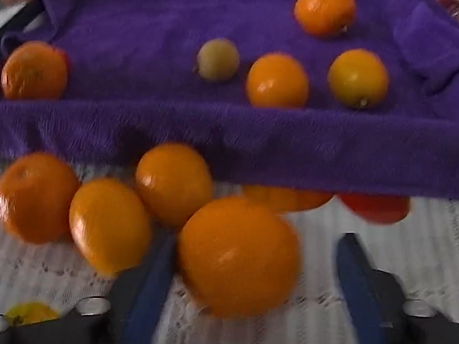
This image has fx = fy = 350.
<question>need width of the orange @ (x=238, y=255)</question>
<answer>4.0 cm</answer>
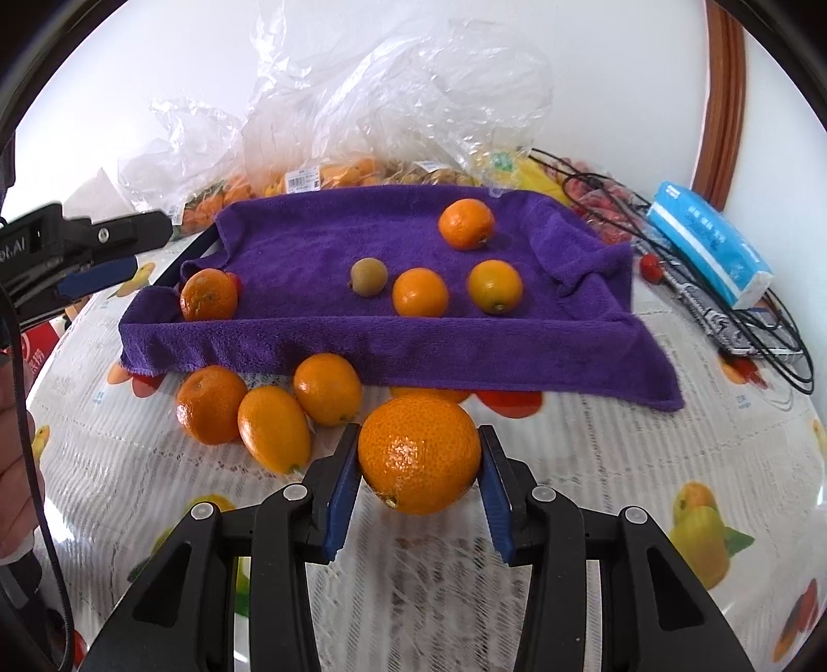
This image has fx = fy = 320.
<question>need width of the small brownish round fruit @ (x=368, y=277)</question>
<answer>2.5 cm</answer>
